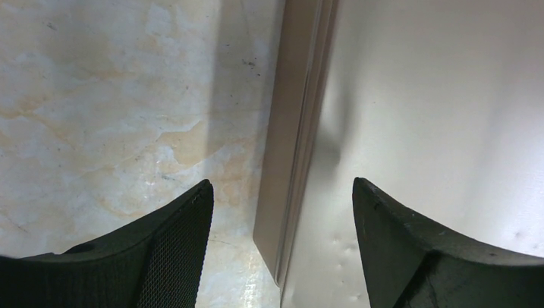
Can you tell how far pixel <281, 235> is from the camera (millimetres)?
191mm
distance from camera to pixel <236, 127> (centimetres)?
23.2cm
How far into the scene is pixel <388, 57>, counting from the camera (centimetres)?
15.0cm
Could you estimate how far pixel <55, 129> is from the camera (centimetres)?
19.3cm
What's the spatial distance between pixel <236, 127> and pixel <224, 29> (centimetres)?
6.6cm
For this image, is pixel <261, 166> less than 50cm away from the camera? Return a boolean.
true
